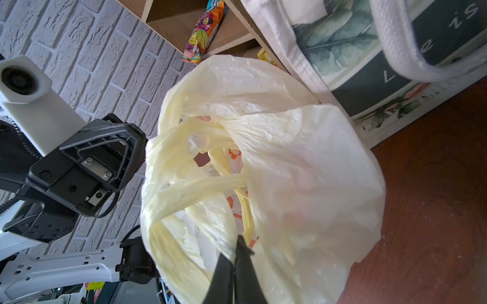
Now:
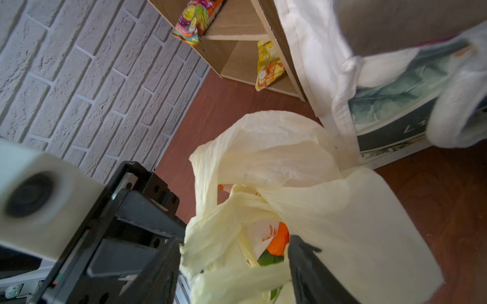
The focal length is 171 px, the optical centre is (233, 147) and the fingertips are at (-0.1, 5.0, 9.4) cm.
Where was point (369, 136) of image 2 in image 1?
[346, 90]
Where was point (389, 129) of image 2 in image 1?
[365, 78]
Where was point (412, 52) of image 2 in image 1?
out of view
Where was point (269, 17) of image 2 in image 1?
[246, 15]
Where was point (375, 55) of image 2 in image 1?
out of view
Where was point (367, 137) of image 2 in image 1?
[345, 92]
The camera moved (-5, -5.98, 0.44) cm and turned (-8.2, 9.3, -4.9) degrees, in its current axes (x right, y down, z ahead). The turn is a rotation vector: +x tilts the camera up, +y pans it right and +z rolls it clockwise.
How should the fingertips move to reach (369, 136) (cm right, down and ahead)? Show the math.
In image 1: (346, 90)
Lens distortion: small
With the camera's turn undone = (346, 90) rotated by (8.2, -9.3, 4.9) degrees = (319, 77)
Disparity in y = 77 − 136 = -59 px
Pixels from centre = 77 − 147 = -70 px
Depth = (focal length × move down − pixels from centre × move ahead) / disparity = (171 × (-5.98) − (-70) × 0.44) / (-59) = (-1022.58 − (-30.8)) / (-59) = -991.78 / (-59) = 16.8 cm
Right of the camera = (x − centre x) × depth / focal length = (369 − 233) × 16.8 / 171 = 13.4 cm
Down from the camera = (y − centre y) × depth / focal length = (136 − 147) × 16.8 / 171 = -1.1 cm
From the fingertips = (right, down, depth) − fingertips = (13.4, -1.1, 16.8) − (-0.1, 5.0, 9.4) = (13.5, -6.1, 7.4) cm
Between the fingers? no
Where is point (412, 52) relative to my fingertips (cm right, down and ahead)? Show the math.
In image 1: out of view, so can't triangulate
Depth ≈ 8.4 cm
Right of the camera ≈ 8.8 cm
Down from the camera ≈ -4.4 cm
From the fingertips = (right, down, depth) − fingertips = (8.8, -4.4, 8.4) − (-0.1, 5.0, 9.4) = (8.9, -9.4, -1.0) cm
Between the fingers? no
